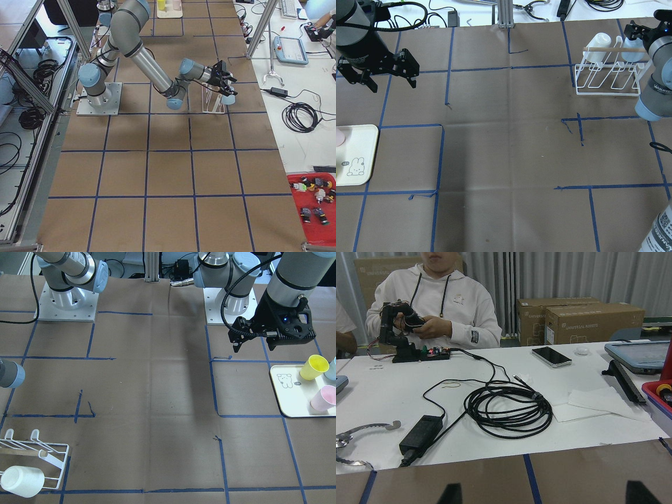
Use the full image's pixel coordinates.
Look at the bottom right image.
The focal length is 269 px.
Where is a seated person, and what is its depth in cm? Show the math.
Location: (434, 310)
Opposite edges: (375, 299), (492, 300)
Size in pixels = sqrt((492 - 375)^2 + (300 - 299)^2) = 117 px
Actual size: about 55.3 cm
Distance from the camera = focal length * actual size / size in pixels = 269 * 55.3 / 117 = 127.1 cm
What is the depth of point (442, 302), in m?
1.229
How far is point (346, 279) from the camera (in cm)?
273.7
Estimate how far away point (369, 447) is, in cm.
57.0
